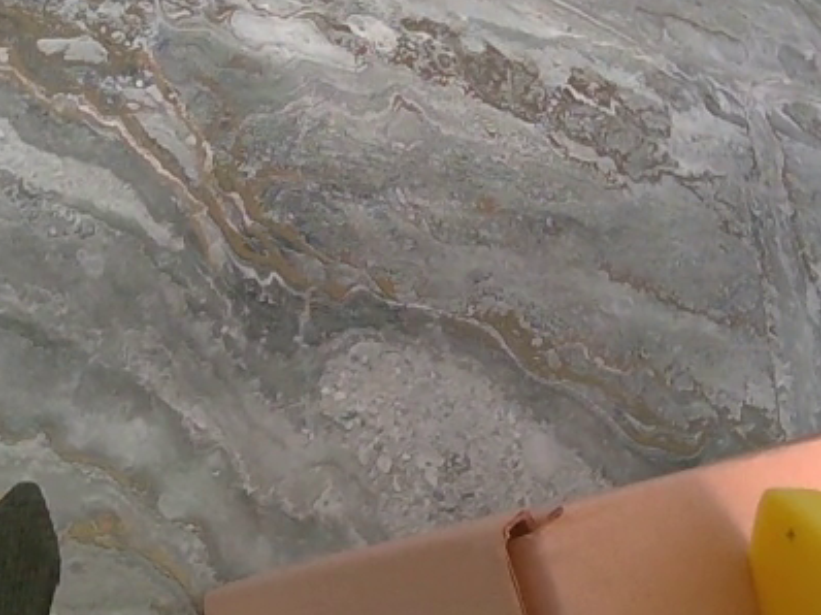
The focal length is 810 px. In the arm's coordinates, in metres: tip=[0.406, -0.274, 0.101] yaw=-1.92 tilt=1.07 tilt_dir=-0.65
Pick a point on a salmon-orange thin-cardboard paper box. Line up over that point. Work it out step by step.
Salmon-orange thin-cardboard paper box: at (599, 611)
Where the gripper would land: (183, 613)
Offset right in the picture ~ 0.017 m
Offset up in the picture ~ -0.009 m
Picture right, in the arm's axes = (cos(yaw), sin(yaw)) = (cos(-1.92), sin(-1.92)) = (-0.342, -0.940)
Picture up, in the arm's axes = (-sin(yaw), cos(yaw)) = (0.940, -0.342)
Move = offset right * picture right + offset up * picture up = 0.017 * (-0.342, -0.940) + (-0.009) * (0.940, -0.342) = (-0.014, -0.013) m
Target = tip + move = (0.406, -0.274) + (-0.014, -0.013) = (0.392, -0.287) m
Length of the move = sqrt((-0.014)**2 + (-0.013)**2) = 0.019 m
Already lined up (within 0.02 m)? 0.019 < 0.02, so yes
